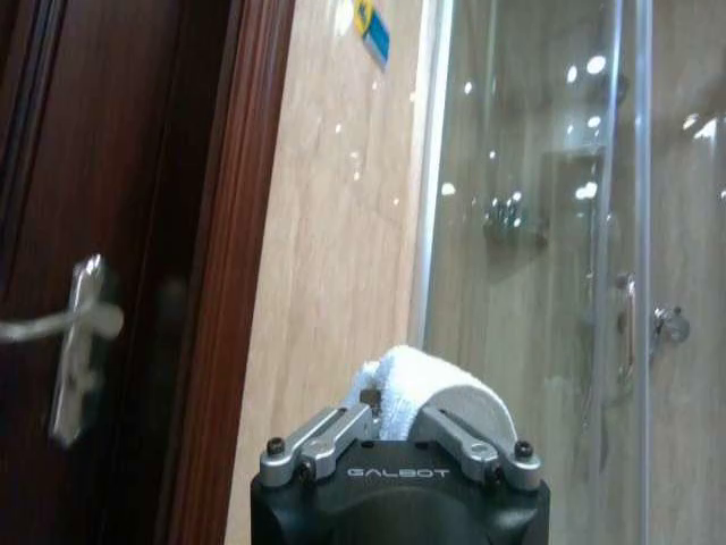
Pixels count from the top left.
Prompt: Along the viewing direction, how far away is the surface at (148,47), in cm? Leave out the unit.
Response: 44.8

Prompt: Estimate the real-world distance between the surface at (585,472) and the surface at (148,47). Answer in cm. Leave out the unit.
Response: 89.2

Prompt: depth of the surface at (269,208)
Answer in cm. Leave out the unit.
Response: 49.2

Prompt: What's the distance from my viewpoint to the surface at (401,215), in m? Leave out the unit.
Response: 0.796

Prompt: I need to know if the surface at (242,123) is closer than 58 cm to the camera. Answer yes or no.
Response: yes

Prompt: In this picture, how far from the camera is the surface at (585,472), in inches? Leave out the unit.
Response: 28.2

